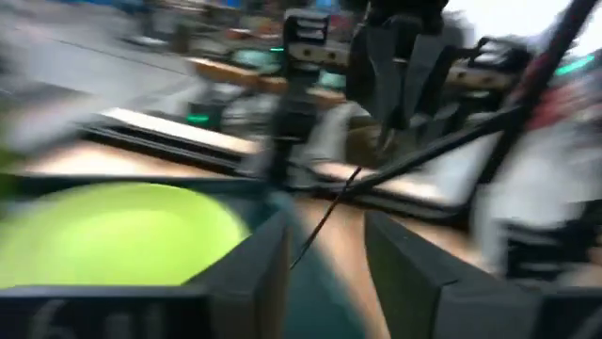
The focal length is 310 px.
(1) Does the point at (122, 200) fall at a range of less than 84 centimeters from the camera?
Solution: yes
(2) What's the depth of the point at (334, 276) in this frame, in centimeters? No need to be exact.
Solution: approx. 37 centimeters
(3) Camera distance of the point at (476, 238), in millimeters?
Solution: approx. 558 millimeters
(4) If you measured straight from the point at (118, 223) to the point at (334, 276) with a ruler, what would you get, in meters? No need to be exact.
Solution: approx. 0.27 meters
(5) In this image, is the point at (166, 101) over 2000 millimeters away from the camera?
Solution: yes
